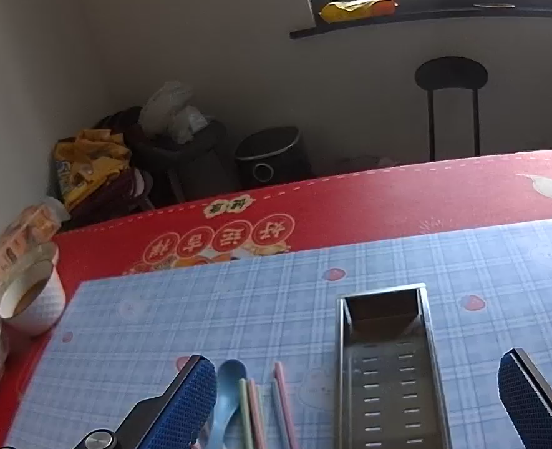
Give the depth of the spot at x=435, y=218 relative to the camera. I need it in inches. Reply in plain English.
Along the camera's viewing axis, the spot at x=435, y=218 is 20.5 in out.
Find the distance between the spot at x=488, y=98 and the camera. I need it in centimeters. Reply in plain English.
The camera sees the spot at x=488, y=98 at a depth of 117.7 cm.
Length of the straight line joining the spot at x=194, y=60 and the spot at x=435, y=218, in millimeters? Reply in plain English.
The actual distance between the spot at x=194, y=60 and the spot at x=435, y=218 is close to 1117 mm.
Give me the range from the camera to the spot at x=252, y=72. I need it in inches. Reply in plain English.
In camera coordinates, the spot at x=252, y=72 has a depth of 51.0 in.
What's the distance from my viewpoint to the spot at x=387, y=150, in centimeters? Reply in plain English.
The range from the camera to the spot at x=387, y=150 is 136.6 cm.
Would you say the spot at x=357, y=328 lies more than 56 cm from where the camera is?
No.
